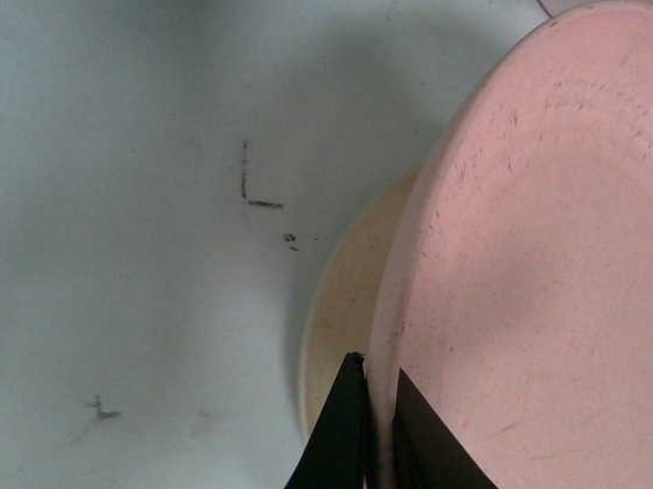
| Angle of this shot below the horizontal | 67° |
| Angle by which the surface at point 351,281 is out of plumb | 79° |
